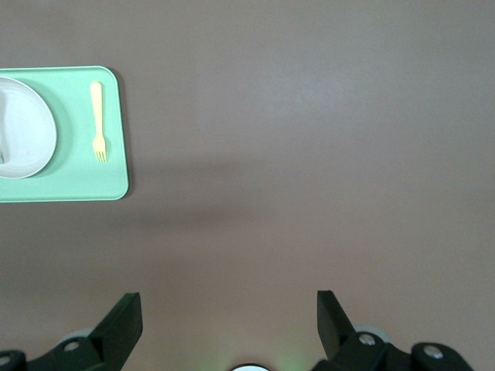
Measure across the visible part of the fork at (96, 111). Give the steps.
Real span ≈ 15.5 cm
Opposite edges: (95, 81), (100, 160)
Apparent span = √((100 − 95)² + (160 − 81)²) = 79 px
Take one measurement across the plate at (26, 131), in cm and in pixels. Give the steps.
Real span ≈ 18.0 cm
Opposite edges: (28, 86), (28, 176)
Apparent span = 176 − 86 = 90 px
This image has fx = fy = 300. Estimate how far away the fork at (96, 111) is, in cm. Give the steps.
Distance from the camera = focal length × real span ÷ apparent span = 300 × 15.5 ÷ 79 = 58.9 cm
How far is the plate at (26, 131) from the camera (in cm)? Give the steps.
Distance from the camera = focal length × real span ÷ apparent span = 300 × 18.0 ÷ 90 = 60.0 cm
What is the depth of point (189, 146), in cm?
60.4
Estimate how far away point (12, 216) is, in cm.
64.2
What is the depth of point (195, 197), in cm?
62.5
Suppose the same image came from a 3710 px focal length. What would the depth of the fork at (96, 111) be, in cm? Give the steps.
Distance from the camera = focal length × real span ÷ apparent span = 3710 × 15.5 ÷ 79 = 727.9 cm
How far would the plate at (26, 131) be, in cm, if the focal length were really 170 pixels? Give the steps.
Distance from the camera = focal length × real span ÷ apparent span = 170 × 18.0 ÷ 90 = 34.0 cm
